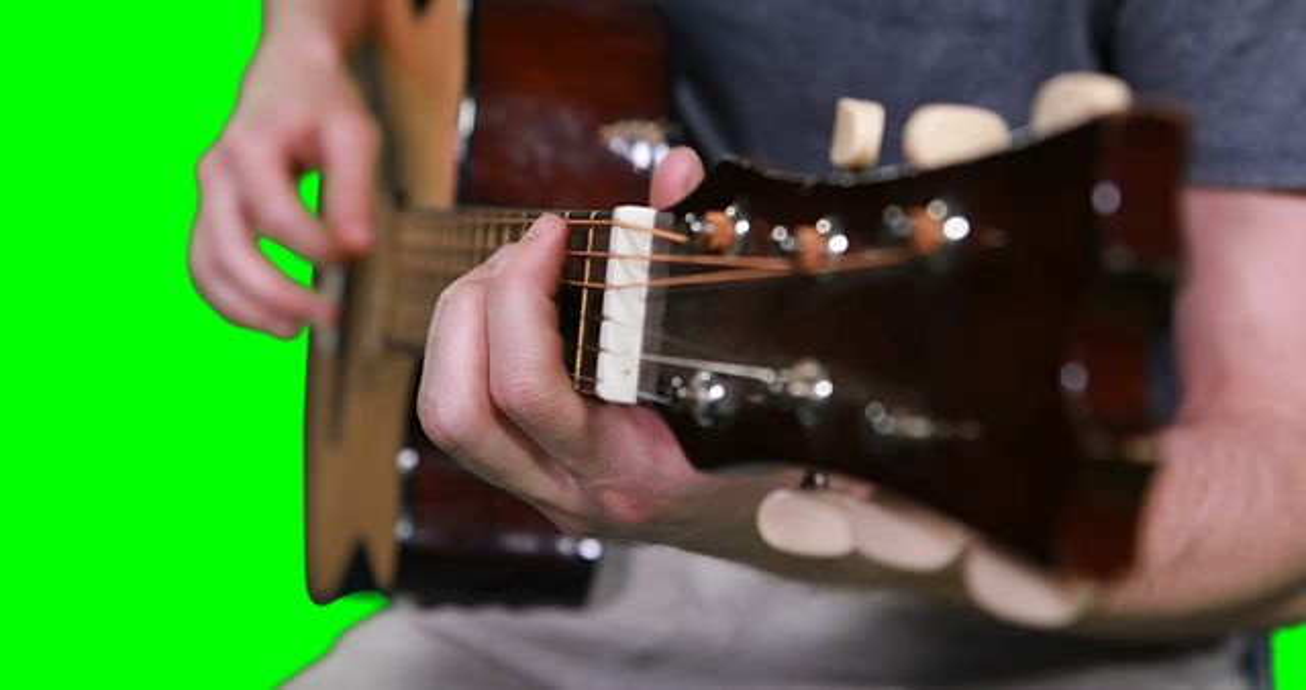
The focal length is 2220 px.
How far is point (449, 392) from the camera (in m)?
0.509
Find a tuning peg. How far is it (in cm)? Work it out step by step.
Position in the image: (951, 135)
Edge pixels: (902, 139), (1007, 129)
Apparent size = √((1007 − 902)² + (139 − 129)²) = 105 px
True size ≈ 1.8 cm
Depth = focal length × true size ÷ apparent size = 2220 × 1.8 ÷ 105 = 38.1 cm
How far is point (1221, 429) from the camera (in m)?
0.506
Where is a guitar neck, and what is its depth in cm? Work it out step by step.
Position in the image: (454, 256)
Edge pixels: (394, 288), (611, 211)
Apparent size = √((611 − 394)² + (288 − 211)²) = 230 px
True size ≈ 7.4 cm
Depth = focal length × true size ÷ apparent size = 2220 × 7.4 ÷ 230 = 71.4 cm
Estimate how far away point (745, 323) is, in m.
0.426
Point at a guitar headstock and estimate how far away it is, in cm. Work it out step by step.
Position in the image: (939, 321)
Edge pixels: (592, 346), (1168, 321)
Apparent size = √((1168 − 592)² + (346 − 321)²) = 577 px
True size ≈ 9.8 cm
Depth = focal length × true size ÷ apparent size = 2220 × 9.8 ÷ 577 = 37.7 cm
